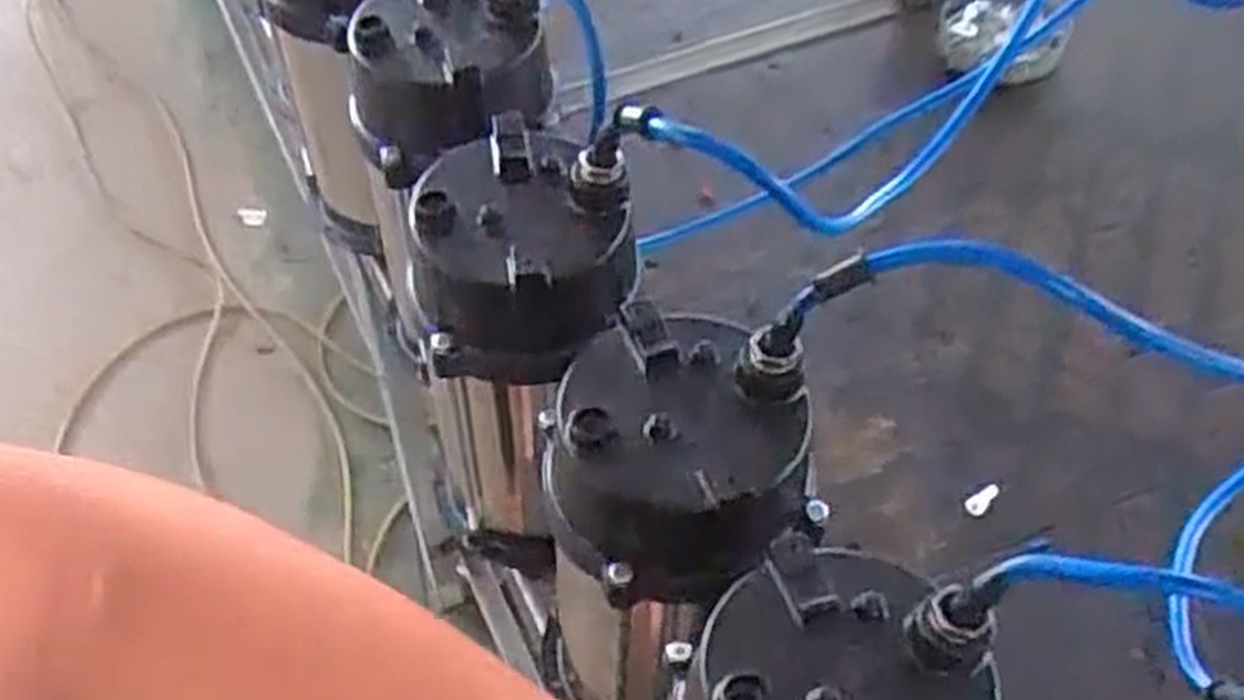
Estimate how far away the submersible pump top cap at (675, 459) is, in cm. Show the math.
Edge pixels: (675, 313), (675, 604)
Actual span ≈ 13.1 cm
Apparent span = 604 − 313 = 291 px
Focal length ≈ 1120 px
Depth = focal length × actual span ÷ apparent span = 1120 × 13.1 ÷ 291 = 50.4 cm
